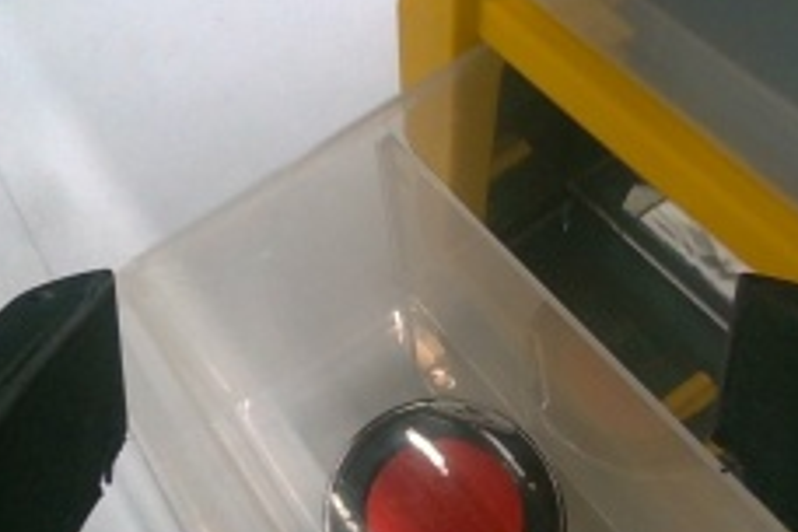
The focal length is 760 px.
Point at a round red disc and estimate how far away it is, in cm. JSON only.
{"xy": [446, 512], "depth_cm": 19.0}
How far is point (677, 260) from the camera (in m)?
0.233
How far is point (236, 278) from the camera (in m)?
0.184
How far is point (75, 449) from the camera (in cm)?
8.1
